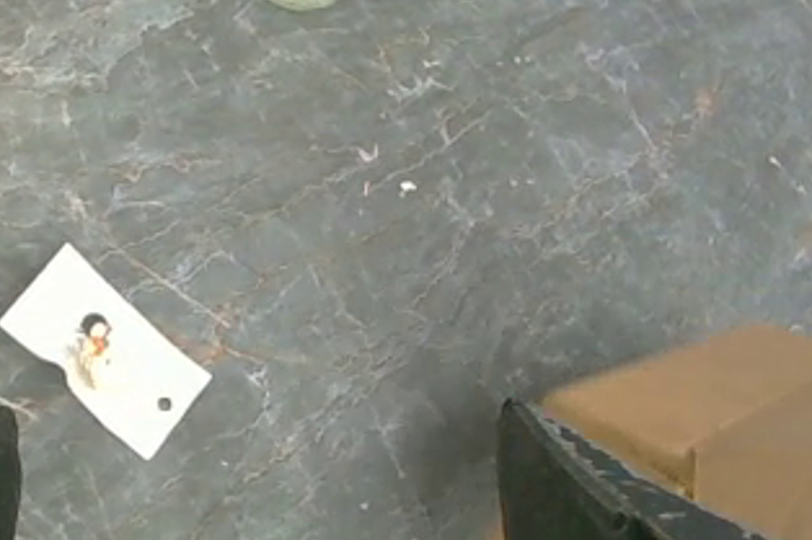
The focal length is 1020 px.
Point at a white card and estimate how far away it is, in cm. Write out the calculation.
Pixel: (73, 321)
Edge pixels: (31, 284), (180, 421)
Apparent size = √((180 - 31)² + (421 - 284)²) = 202 px
Actual size ≈ 7.8 cm
Depth = focal length × actual size / apparent size = 1020 × 7.8 / 202 = 39.4 cm
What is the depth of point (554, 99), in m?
0.55
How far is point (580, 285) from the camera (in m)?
0.51
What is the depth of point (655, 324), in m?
0.52
